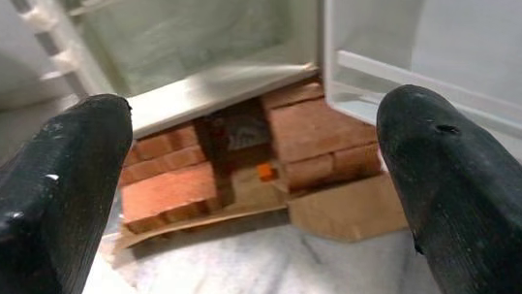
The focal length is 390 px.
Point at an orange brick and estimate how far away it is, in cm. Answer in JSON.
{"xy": [192, 155], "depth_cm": 86.7}
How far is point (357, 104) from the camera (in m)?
0.65
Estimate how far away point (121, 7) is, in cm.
67.4
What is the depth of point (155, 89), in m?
0.82
